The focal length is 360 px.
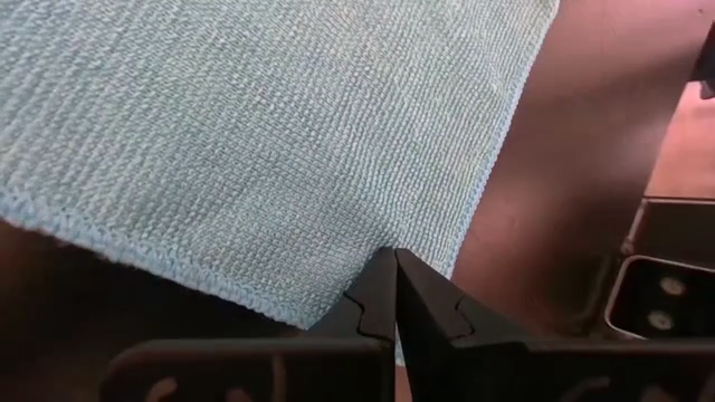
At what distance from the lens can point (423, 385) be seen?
74mm

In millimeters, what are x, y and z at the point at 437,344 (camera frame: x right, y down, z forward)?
(14, 25, 64)

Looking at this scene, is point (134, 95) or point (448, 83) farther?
point (448, 83)

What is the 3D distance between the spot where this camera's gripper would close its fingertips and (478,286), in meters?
0.045

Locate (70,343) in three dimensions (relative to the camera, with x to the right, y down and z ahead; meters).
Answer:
(-0.065, 0.031, 0.080)

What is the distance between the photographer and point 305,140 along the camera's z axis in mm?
99

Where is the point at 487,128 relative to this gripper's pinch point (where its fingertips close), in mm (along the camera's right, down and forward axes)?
(36, -47, 22)

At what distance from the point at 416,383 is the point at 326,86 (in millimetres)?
79

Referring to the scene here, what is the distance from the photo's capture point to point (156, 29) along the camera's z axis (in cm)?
8.1

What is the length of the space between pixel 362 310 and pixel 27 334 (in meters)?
0.072

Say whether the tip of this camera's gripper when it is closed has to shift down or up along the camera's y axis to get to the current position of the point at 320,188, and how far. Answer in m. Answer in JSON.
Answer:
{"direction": "up", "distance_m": 0.024}

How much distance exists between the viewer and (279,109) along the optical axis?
95 mm

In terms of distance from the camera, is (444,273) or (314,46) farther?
(444,273)

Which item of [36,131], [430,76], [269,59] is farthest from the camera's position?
[430,76]

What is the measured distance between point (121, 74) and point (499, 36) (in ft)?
0.395

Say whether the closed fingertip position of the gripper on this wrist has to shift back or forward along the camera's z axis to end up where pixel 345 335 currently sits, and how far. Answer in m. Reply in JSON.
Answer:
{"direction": "back", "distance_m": 0.050}

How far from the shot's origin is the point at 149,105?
3.17 inches

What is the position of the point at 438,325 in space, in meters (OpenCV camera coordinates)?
(0.014, 0.021, 0.063)

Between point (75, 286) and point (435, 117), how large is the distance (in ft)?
0.355

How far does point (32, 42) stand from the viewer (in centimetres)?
7.0

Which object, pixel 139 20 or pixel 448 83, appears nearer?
pixel 139 20

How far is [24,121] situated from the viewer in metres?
0.070

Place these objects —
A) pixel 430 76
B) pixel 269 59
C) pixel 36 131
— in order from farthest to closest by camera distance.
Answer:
pixel 430 76 → pixel 269 59 → pixel 36 131

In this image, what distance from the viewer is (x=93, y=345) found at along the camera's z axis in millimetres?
82

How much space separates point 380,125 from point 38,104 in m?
0.081

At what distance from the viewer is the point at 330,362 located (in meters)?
0.035
